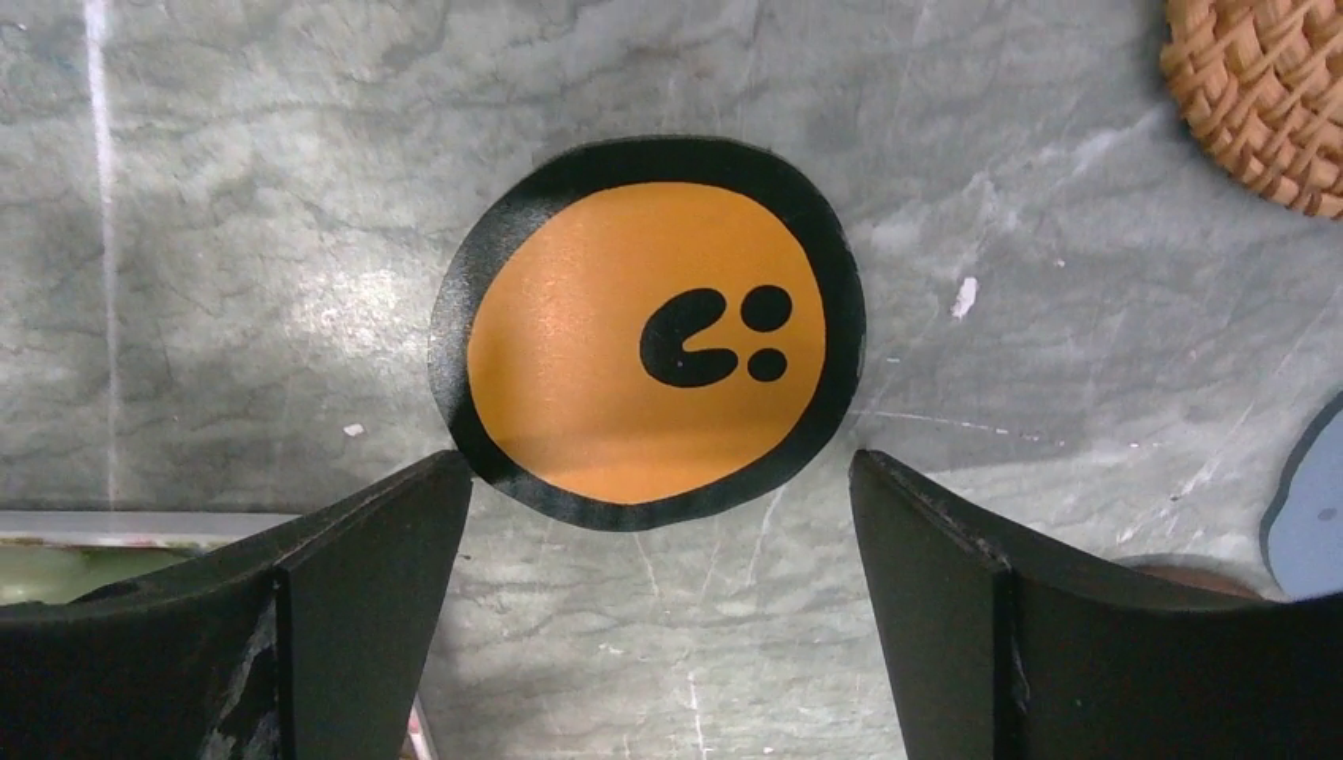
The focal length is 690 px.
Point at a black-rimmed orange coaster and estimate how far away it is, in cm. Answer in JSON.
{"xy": [645, 333], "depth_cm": 13.3}
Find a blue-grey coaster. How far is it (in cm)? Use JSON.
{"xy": [1302, 521], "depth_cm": 15.7}
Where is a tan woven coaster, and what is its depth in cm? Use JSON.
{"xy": [1251, 56], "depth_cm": 10.4}
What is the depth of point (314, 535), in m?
0.094
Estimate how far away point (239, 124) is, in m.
0.116
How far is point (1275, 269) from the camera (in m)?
0.128
